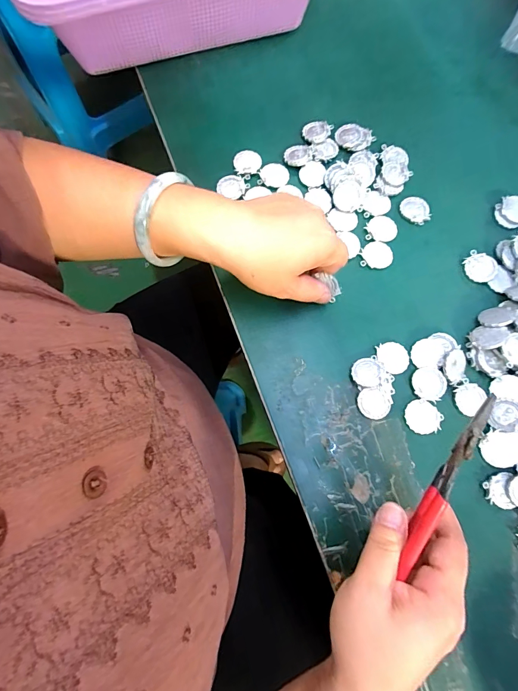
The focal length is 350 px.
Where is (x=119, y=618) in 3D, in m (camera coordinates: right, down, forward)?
(-0.065, 0.127, 0.162)

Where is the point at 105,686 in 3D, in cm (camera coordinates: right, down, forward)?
(-6.5, 14.4, 14.7)

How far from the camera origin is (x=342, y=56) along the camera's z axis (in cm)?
39.2

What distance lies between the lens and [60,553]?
155 mm

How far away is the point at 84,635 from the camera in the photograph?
0.150m

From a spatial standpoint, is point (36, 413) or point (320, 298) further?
point (320, 298)

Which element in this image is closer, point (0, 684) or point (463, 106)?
point (0, 684)

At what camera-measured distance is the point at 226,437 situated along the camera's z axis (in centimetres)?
38.1

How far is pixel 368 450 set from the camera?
0.291m

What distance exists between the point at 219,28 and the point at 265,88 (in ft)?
0.226

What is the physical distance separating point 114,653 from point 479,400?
0.306 metres

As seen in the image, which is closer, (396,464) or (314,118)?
(396,464)

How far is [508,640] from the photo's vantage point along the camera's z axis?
0.260m

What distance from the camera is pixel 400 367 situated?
0.305 meters

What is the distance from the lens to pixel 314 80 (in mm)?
382

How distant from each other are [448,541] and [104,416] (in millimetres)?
218

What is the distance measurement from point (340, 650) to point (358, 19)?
23.41 inches

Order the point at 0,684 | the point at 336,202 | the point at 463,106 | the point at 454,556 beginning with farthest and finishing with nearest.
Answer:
the point at 463,106 → the point at 336,202 → the point at 454,556 → the point at 0,684

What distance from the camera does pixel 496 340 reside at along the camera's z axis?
11.68 inches

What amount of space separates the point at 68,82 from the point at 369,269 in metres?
0.999

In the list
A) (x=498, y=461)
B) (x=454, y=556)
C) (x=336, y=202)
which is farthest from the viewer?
(x=336, y=202)

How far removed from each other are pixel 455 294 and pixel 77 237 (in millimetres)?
328

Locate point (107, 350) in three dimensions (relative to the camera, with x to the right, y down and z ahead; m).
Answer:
(-0.095, 0.003, 0.218)
